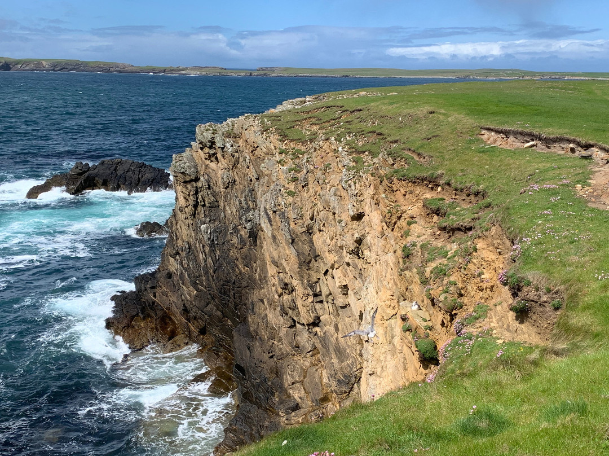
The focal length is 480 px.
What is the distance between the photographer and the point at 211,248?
3189 cm

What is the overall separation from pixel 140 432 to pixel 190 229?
1404cm

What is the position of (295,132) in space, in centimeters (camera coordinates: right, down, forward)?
(-56, -614, 3112)

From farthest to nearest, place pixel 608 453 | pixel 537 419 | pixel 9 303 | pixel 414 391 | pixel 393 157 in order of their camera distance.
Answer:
pixel 9 303 → pixel 393 157 → pixel 414 391 → pixel 537 419 → pixel 608 453

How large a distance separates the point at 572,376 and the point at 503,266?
17.8 feet

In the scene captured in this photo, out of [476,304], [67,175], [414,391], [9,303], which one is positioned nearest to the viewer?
[414,391]

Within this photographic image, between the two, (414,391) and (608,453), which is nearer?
(608,453)

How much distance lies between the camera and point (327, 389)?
21.1 meters

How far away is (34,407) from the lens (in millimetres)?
25312

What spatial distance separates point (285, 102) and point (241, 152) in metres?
13.2

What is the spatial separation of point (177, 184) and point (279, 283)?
13.0 m

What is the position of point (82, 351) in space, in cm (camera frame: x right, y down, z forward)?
(-1376, 768, 3005)

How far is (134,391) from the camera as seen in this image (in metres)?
27.0

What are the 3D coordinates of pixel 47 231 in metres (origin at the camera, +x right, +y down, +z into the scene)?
(-25.46, 0.31, 48.03)

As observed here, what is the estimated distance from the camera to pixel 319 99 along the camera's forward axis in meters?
43.3

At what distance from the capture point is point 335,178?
77.4 ft

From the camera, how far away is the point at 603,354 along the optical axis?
9953 millimetres

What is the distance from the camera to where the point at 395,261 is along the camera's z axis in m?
17.6

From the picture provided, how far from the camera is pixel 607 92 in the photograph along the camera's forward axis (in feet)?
126

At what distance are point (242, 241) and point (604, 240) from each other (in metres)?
21.0

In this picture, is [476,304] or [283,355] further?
[283,355]

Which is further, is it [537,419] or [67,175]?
[67,175]

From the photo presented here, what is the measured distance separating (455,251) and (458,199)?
3.95m
